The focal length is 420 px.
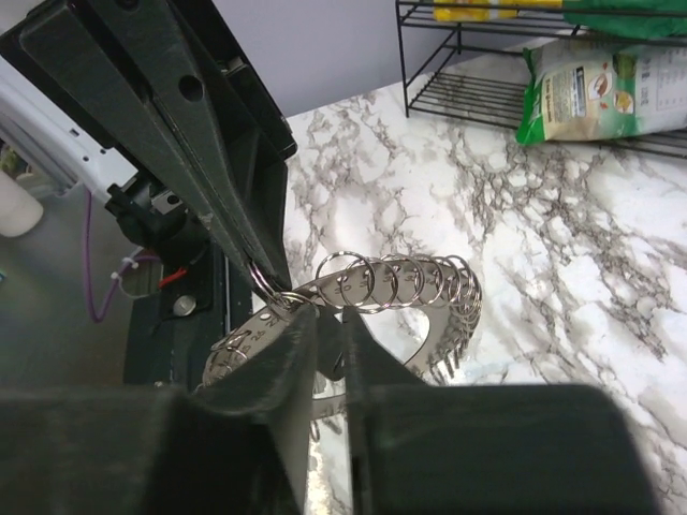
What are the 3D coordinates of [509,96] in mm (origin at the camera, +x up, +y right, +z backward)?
(246, 245, -628)

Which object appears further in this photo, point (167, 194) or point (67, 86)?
point (167, 194)

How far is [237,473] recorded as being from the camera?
5.5 cm

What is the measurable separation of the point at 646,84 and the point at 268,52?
51.7 cm

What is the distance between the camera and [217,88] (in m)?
0.175

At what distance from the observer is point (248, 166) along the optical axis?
0.584 ft

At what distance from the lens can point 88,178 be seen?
17.25 inches

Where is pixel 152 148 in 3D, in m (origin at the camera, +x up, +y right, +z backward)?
(0.041, -0.071, -0.154)

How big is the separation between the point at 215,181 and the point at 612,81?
0.498m

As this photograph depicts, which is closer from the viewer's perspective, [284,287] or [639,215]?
[284,287]

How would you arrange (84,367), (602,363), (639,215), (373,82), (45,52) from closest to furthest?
(45,52), (602,363), (639,215), (84,367), (373,82)

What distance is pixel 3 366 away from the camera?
0.539 m

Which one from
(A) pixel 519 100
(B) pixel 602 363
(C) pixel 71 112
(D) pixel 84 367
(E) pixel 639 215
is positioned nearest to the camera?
(C) pixel 71 112

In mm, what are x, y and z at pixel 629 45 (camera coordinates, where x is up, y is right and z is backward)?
(239, 316, -464)

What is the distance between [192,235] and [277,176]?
380 mm

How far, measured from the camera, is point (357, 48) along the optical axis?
68.7 cm

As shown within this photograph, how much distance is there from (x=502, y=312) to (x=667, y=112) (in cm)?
29.0

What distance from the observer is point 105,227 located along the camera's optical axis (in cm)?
65.9

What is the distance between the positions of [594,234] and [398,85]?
0.409 metres

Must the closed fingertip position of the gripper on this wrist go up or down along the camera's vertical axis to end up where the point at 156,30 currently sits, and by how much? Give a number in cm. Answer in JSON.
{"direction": "up", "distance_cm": 9.8}

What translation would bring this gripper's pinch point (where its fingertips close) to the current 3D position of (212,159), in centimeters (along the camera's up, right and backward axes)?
(5.6, -4.3, -0.5)

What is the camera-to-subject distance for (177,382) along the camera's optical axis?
1.535 ft

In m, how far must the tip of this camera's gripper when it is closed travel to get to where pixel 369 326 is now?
0.317

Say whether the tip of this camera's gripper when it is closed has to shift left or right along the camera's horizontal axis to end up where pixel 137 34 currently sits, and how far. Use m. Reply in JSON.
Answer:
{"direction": "left", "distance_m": 0.065}

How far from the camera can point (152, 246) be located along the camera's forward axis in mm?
516

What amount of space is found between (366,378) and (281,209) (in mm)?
122

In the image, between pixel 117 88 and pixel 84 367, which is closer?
pixel 117 88
